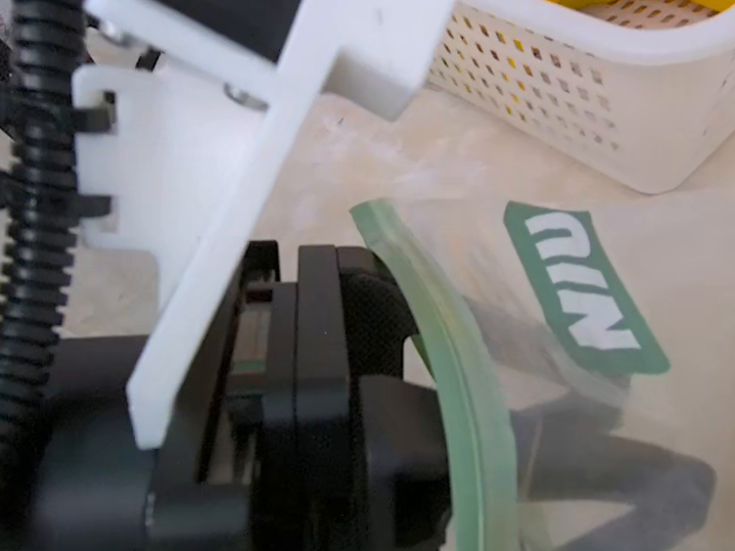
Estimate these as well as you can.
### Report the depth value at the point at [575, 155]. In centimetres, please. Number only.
33.6

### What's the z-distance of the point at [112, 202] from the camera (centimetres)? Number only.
11.5

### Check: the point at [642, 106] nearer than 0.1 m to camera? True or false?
false

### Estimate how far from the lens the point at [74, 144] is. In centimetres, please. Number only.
11.5

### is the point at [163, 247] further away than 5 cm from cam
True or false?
true

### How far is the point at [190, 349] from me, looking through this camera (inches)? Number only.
4.4

